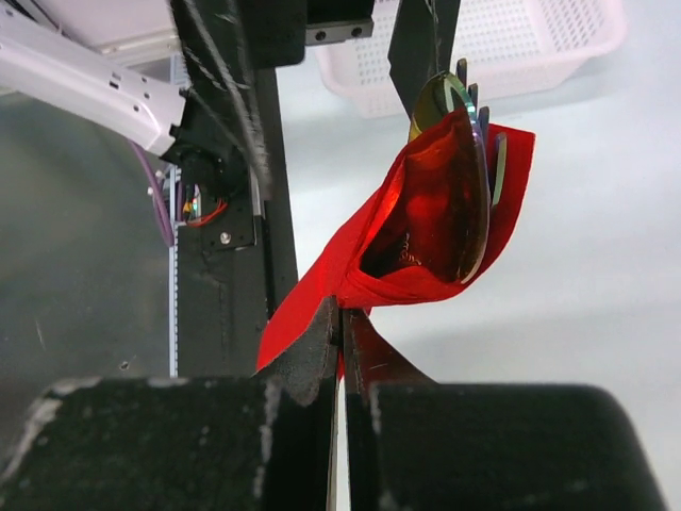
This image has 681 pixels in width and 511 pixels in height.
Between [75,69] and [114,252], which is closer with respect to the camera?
[75,69]

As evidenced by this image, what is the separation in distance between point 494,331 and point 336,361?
1.383 ft

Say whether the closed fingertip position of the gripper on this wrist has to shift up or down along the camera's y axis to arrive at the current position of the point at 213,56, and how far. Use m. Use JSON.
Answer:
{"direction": "up", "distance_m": 0.098}

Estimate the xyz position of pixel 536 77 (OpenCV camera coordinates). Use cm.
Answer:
(24.0, -22.6, 51.6)

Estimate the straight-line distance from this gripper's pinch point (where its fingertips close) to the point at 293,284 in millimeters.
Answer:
381

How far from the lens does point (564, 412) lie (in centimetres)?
3.3

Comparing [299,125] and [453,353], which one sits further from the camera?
[299,125]

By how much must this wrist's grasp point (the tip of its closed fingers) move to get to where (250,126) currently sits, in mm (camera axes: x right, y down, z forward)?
(-38, -72, 25)

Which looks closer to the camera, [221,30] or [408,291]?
[408,291]

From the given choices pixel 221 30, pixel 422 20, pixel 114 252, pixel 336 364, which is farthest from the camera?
pixel 114 252

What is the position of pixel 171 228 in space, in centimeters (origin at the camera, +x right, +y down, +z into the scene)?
(-23.9, -4.1, 57.1)

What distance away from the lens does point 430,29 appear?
0.614 ft

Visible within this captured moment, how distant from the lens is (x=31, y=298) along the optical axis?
0.564 metres

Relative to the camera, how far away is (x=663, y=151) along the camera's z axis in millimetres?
513

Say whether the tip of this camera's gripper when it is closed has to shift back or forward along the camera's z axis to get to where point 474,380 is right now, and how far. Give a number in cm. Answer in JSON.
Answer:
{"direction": "forward", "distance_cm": 31.1}

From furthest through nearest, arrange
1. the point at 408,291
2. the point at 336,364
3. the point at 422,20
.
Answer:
the point at 422,20 → the point at 408,291 → the point at 336,364

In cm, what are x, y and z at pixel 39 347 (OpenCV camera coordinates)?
(-40.1, 11.7, 53.9)

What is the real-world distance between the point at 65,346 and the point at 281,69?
0.494 metres

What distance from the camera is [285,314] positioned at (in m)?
0.191

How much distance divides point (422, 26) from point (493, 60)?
0.467 meters

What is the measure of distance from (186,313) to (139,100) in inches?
10.04

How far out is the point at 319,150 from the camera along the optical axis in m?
0.580

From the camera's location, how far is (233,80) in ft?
0.550

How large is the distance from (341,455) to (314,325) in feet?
0.111

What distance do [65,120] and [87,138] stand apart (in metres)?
0.062

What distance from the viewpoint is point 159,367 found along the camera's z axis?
50.9cm

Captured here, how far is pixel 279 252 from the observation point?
543 mm
